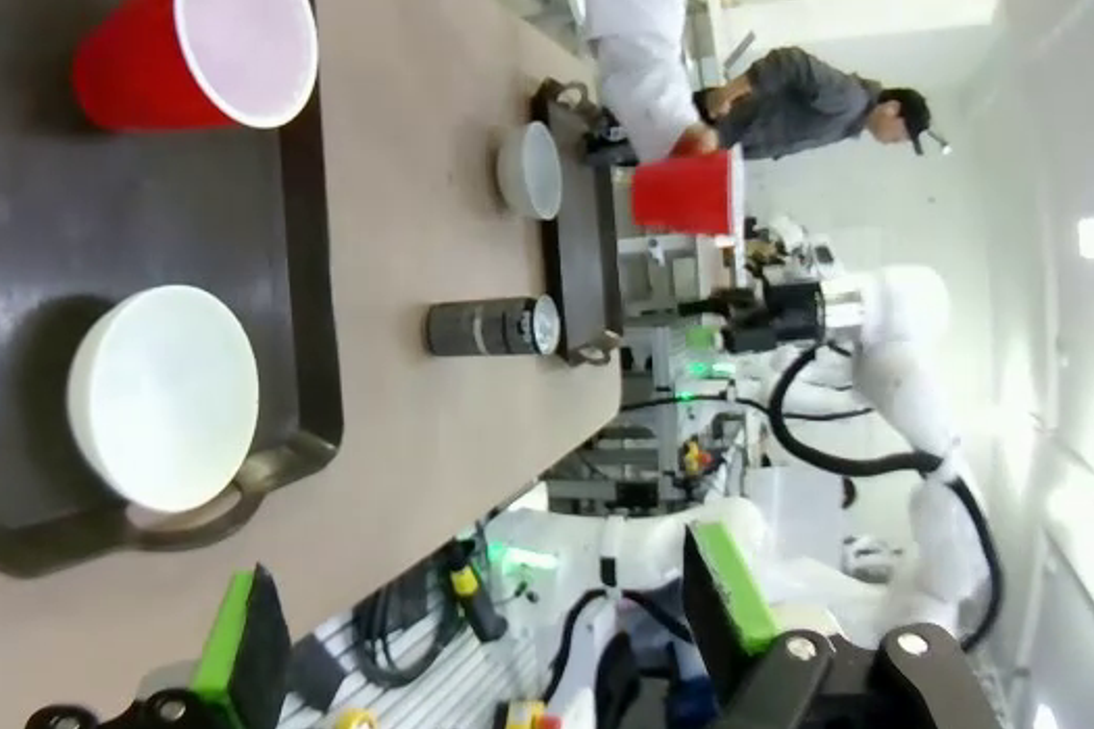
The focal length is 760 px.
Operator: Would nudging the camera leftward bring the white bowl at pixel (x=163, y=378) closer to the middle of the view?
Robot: Yes
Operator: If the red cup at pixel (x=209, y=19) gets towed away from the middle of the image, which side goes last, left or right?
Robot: Right
